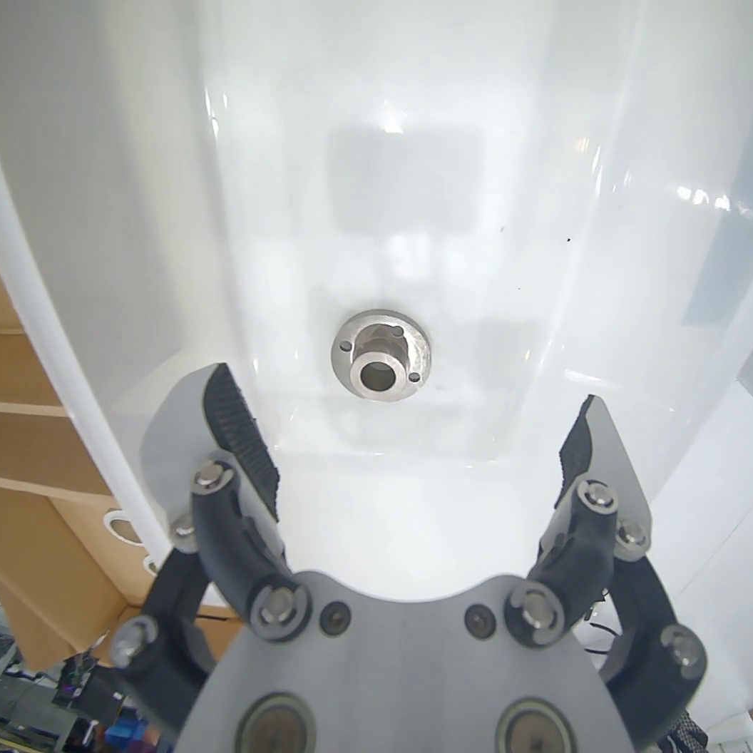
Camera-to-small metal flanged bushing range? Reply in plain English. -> 17.0 centimetres.
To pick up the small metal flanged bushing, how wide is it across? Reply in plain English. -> 5.5 centimetres, roughly.
